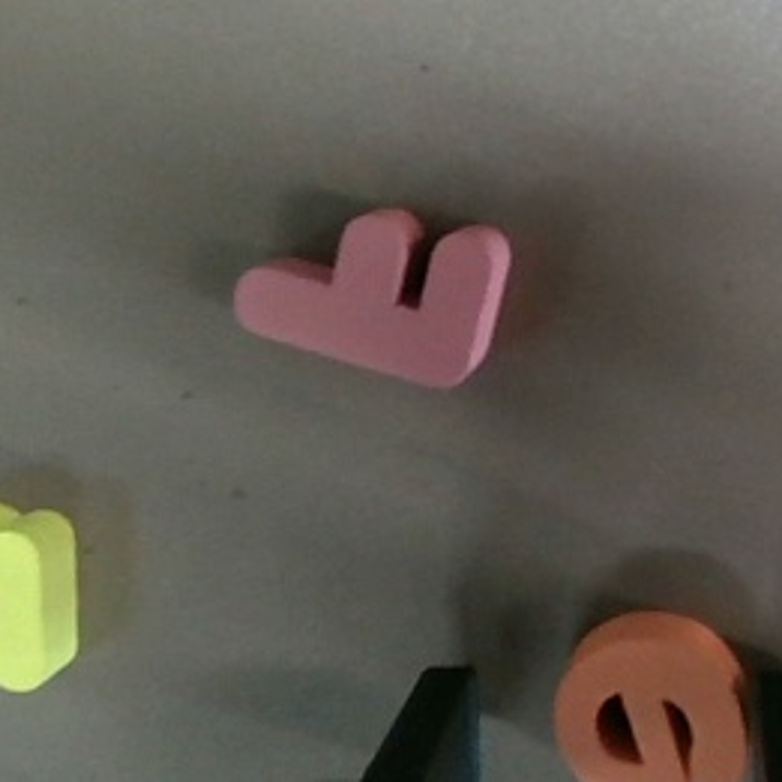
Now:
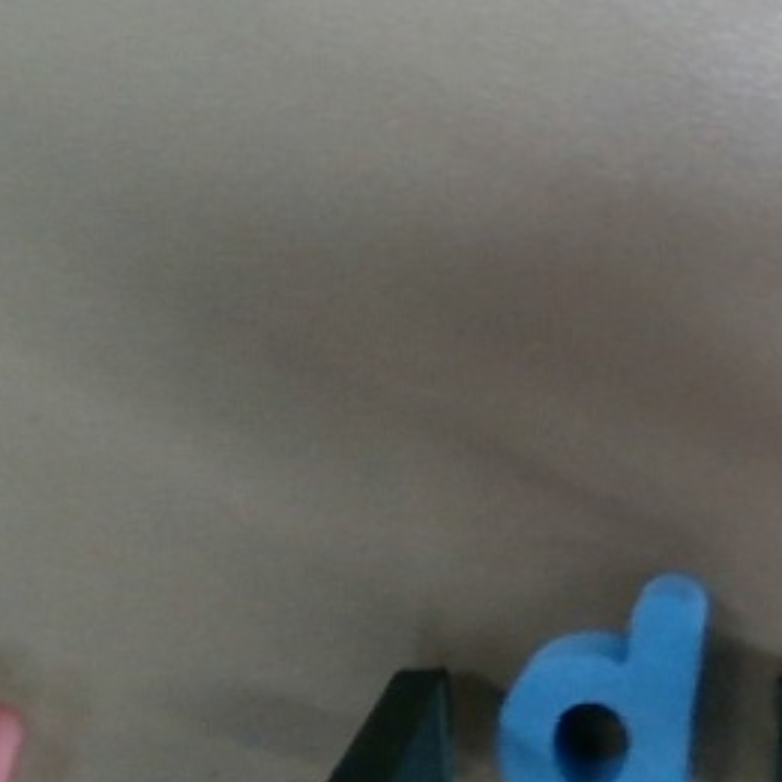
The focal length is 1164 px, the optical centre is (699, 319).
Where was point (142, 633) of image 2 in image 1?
[646, 125]
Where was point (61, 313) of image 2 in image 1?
out of view
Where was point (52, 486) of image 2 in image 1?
out of view
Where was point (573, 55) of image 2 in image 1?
out of view
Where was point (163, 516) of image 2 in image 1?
out of view
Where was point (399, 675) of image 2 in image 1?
on the gripper
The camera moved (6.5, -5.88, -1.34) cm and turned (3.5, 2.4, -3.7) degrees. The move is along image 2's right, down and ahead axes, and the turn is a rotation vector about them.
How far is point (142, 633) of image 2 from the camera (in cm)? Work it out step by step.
Match in image 1: (646, 125)
Lens distortion: small
Without the rotation = (646, 125) rotated by (-3.5, -2.4, 3.7) degrees = (608, 192)
Disparity in x = 608 - 142 = 466 px
Pixels from centre = 608 - 699 = -91 px
Depth = (focal length × move right - pixels from centre × move ahead) / disparity = (1164 × 6.5 - (-91) × (-1.34)) / 466 = (7566 - 121.94) / 466 = 7444.06 / 466 = 16.0 cm
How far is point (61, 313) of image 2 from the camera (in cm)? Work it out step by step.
Match in image 1: out of view, so can't triangulate
Depth ≈ 15.2 cm
